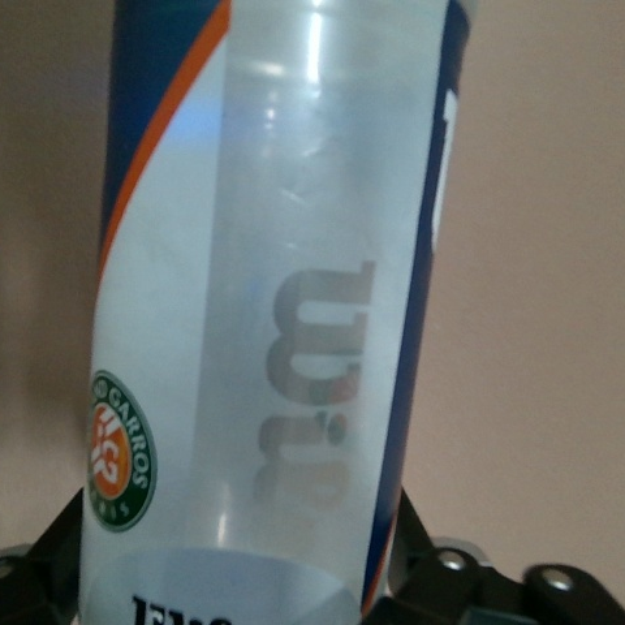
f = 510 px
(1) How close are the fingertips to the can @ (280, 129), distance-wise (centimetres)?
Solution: Estimated at 12.4 centimetres.
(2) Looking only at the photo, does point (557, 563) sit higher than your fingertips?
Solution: No.
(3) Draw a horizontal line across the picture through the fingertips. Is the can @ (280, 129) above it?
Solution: Yes.
